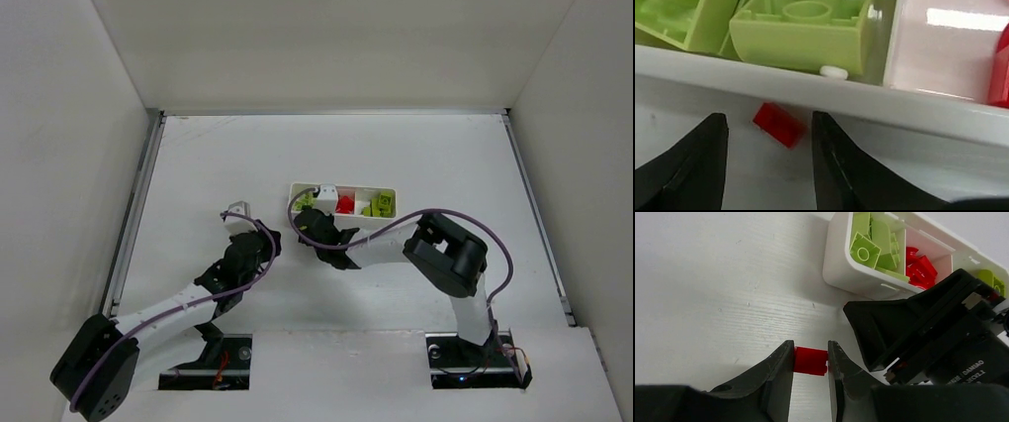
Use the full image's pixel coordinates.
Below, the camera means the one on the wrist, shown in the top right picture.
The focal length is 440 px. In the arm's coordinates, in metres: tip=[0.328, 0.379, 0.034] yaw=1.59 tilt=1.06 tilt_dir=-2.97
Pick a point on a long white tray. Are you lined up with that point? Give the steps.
Long white tray: pixel (637, 64)
Spot straight below the gripper: (772, 122)
Offset right in the image ≈ -0.015 m
Offset up in the image ≈ 0.012 m
Image right, in the arm's axes = (cos(yaw), sin(yaw)) = (cos(1.59), sin(1.59)) = (-0.019, 1.000)
Image up, in the arm's axes = (-sin(yaw), cos(yaw)) = (-1.000, -0.019)
Move = offset right × image right + offset up × image up = -0.015 × (-0.019, 1.000) + 0.012 × (-1.000, -0.019) = (-0.012, -0.015) m
New position = tip + move = (0.328, 0.379) + (-0.012, -0.015) = (0.316, 0.364) m
Distance to move = √((-0.012)² + (-0.015)²) = 0.019 m
Lined up (within 0.02 m)? 0.019 < 0.02, so yes
